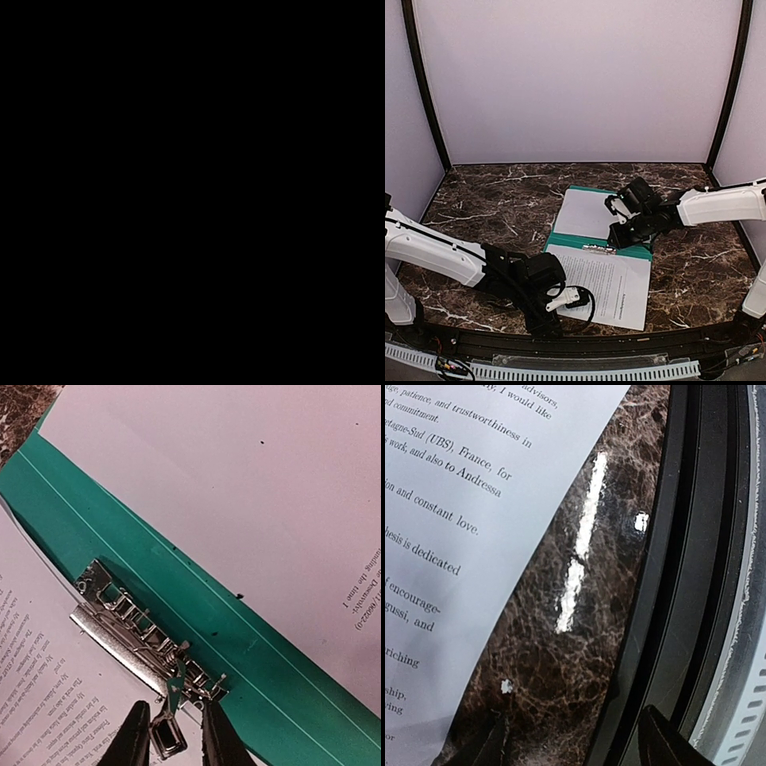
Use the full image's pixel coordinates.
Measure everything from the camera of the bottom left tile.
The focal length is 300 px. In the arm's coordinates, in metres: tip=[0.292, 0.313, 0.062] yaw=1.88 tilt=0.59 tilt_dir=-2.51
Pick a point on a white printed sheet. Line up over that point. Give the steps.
White printed sheet: at (11, 667)
Where the gripper would land: (195, 682)
Gap right in the picture ≈ -0.120 m
Gap up in the picture ≈ -0.007 m (measured in the arm's xy plane; from this camera angle, the point appears above the landing spot)
Picture right, in the arm's axes = (cos(yaw), sin(yaw)) = (cos(1.88), sin(1.88)) = (-0.304, 0.953)
Picture up, in the arm's axes = (-sin(yaw), cos(yaw)) = (-0.953, -0.304)
Move = gap right × picture right + gap up × picture up = -0.120 × (-0.304, 0.953) + (-0.007) × (-0.953, -0.304) = (0.043, -0.112) m
Goal = tip + move = (0.292, 0.313) + (0.043, -0.112) = (0.335, 0.201) m
Distance to move = √(0.043² + (-0.112)²) = 0.120 m
Lined up already (within 0.02 m)? 0.120 ≥ 0.02, so no
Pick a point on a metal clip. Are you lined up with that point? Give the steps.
Metal clip: at (141, 632)
Where the gripper would land: (195, 682)
Gap right in the picture ≈ -0.027 m
Gap up in the picture ≈ 0.024 m
Picture right, in the arm's axes = (cos(yaw), sin(yaw)) = (cos(1.88), sin(1.88)) = (-0.304, 0.953)
Picture up, in the arm's axes = (-sin(yaw), cos(yaw)) = (-0.953, -0.304)
Move = gap right × picture right + gap up × picture up = -0.027 × (-0.304, 0.953) + 0.024 × (-0.953, -0.304) = (-0.015, -0.033) m
Goal = tip + move = (0.292, 0.313) + (-0.015, -0.033) = (0.277, 0.280) m
Distance to move = √((-0.015)² + (-0.033)²) = 0.036 m
Lined up (within 0.02 m)? 0.036 ≥ 0.02, so no
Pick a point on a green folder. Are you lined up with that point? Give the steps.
Green folder: at (193, 606)
Where the gripper would land: (195, 682)
Gap right in the picture ≈ -0.002 m
Gap up in the picture ≈ 0.036 m
Picture right, in the arm's axes = (cos(yaw), sin(yaw)) = (cos(1.88), sin(1.88)) = (-0.304, 0.953)
Picture up, in the arm's axes = (-sin(yaw), cos(yaw)) = (-0.953, -0.304)
Move = gap right × picture right + gap up × picture up = -0.002 × (-0.304, 0.953) + 0.036 × (-0.953, -0.304) = (-0.034, -0.013) m
Goal = tip + move = (0.292, 0.313) + (-0.034, -0.013) = (0.258, 0.300) m
Distance to move = √((-0.034)² + (-0.013)²) = 0.036 m
Lined up (within 0.02 m)? 0.036 ≥ 0.02, so no
